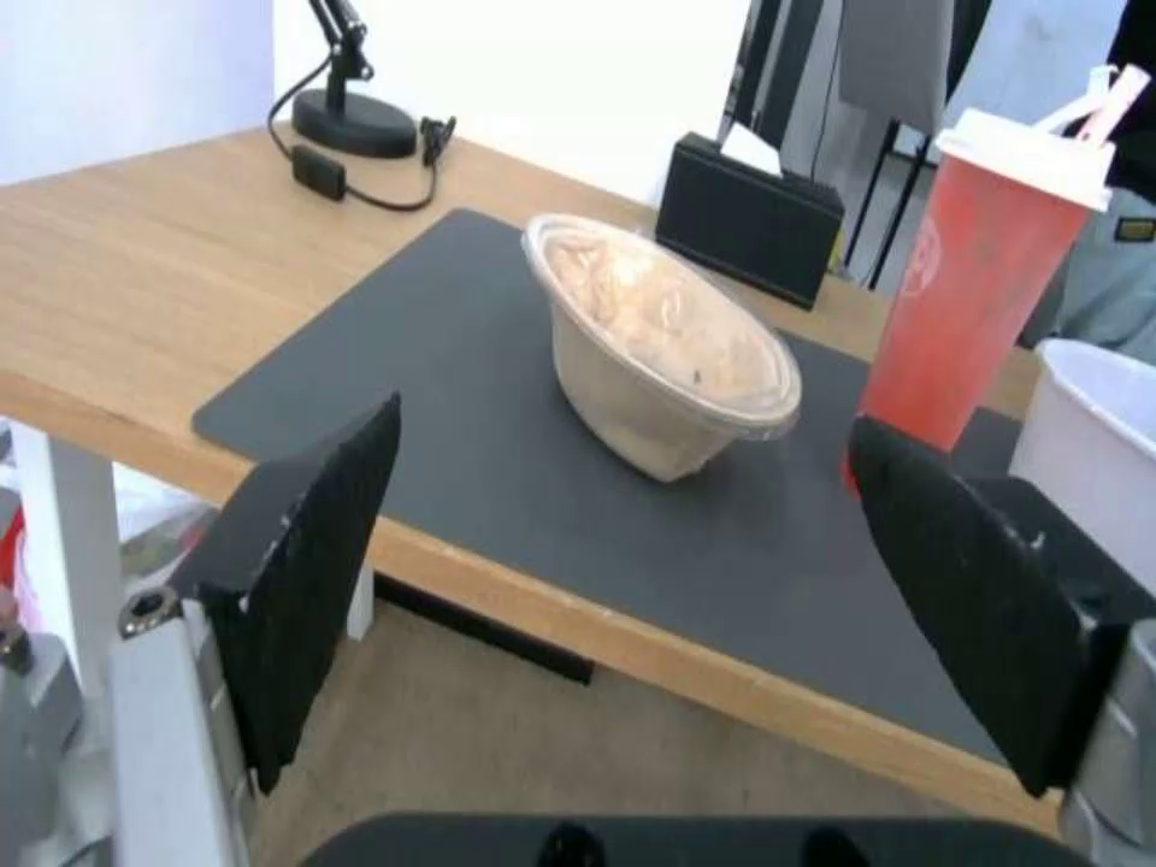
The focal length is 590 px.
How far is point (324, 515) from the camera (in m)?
0.095
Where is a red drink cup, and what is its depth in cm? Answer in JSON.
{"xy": [1018, 188], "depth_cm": 29.7}
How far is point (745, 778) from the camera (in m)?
1.148
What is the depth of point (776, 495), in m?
0.369
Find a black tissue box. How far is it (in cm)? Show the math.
Location: (760, 226)
Edges: (664, 186), (830, 252)
Apparent size = sqrt((830 - 664)^2 + (252 - 186)^2) = 179 px
True size: about 19.4 cm
Depth = focal length * true size / apparent size = 590 * 19.4 / 179 = 63.9 cm
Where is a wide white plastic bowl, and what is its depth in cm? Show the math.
Location: (660, 425)
Edges: (529, 264), (754, 438)
Apparent size = sqrt((754 - 529)^2 + (438 - 264)^2) = 284 px
True size: about 14.3 cm
Depth = focal length * true size / apparent size = 590 * 14.3 / 284 = 29.7 cm
